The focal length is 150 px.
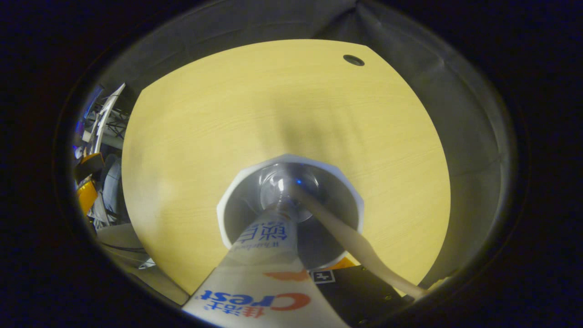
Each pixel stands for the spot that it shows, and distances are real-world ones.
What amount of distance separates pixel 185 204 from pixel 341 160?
24.9cm

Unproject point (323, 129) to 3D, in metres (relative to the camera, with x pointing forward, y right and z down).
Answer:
(0.203, 0.046, -0.064)

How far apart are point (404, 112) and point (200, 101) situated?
0.408 meters

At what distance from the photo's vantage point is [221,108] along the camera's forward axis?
0.202m

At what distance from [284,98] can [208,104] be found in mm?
136

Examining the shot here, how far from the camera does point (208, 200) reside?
7.14 inches

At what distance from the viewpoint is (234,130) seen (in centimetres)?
19.8

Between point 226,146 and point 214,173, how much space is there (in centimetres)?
4.7

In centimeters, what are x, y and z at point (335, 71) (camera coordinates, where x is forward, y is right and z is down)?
(22.5, 8.7, -22.1)

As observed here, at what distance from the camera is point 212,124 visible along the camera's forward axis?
19.8 cm

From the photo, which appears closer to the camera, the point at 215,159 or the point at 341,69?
the point at 215,159

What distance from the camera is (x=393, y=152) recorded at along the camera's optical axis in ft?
0.666

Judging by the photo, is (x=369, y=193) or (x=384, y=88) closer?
(x=369, y=193)

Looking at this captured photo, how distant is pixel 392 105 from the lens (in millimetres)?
220

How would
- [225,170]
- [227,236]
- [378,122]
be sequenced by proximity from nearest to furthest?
1. [227,236]
2. [225,170]
3. [378,122]

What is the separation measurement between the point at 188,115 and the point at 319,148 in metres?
0.237

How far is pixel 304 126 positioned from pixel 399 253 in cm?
32.6

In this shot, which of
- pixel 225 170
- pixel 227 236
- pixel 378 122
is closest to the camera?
pixel 227 236

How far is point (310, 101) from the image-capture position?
0.687ft

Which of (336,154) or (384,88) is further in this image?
(384,88)

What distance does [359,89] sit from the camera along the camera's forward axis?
0.720 feet

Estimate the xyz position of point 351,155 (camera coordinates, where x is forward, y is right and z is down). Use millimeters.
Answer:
(199, 85, -20)

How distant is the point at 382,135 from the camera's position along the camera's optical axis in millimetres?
207
